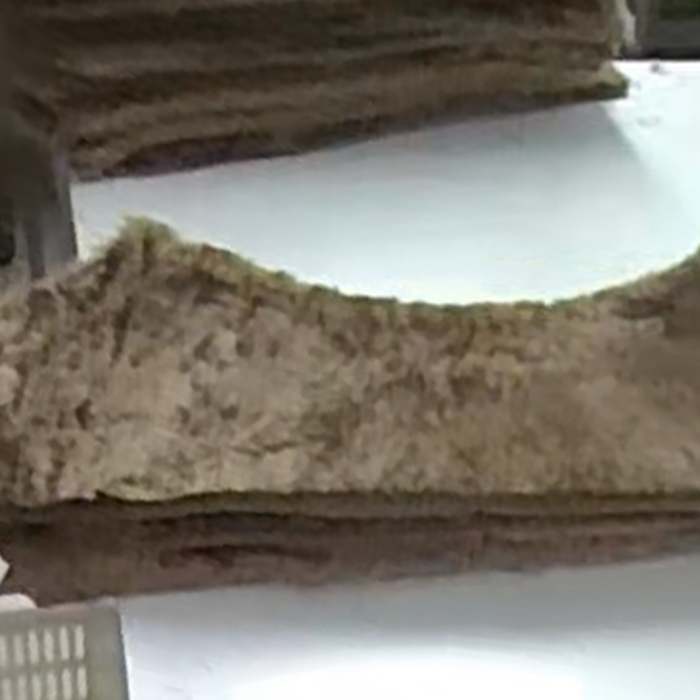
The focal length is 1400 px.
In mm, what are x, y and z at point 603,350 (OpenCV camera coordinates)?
(96, 0, 533)

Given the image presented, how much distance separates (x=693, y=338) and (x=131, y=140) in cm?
35.1

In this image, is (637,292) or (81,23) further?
(81,23)

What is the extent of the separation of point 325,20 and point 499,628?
0.404 meters

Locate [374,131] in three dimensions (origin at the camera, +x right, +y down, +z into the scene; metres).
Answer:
(0.014, -0.126, 0.826)

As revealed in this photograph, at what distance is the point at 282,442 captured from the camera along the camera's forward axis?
1.586 ft

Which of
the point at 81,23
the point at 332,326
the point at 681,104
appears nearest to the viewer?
the point at 332,326

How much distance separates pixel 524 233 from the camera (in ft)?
2.706

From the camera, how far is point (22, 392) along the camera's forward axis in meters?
0.492

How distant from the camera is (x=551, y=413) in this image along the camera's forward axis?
50.7cm

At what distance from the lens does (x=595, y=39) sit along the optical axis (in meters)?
0.856

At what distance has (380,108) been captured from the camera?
2.692ft

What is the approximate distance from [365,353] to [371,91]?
0.318 meters

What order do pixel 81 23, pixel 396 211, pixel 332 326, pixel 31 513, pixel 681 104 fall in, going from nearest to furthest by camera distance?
pixel 31 513
pixel 332 326
pixel 81 23
pixel 396 211
pixel 681 104

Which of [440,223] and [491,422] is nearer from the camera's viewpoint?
[491,422]

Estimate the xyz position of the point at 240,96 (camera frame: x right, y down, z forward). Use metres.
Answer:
(-0.059, -0.135, 0.763)

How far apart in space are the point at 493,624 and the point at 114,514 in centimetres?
13.6

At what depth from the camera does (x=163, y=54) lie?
2.463 ft

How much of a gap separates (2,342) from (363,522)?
0.146 meters

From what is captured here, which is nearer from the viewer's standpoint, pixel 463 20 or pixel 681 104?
pixel 463 20

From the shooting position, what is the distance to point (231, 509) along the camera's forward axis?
0.467 m

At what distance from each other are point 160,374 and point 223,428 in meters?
0.034

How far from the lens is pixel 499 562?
497mm
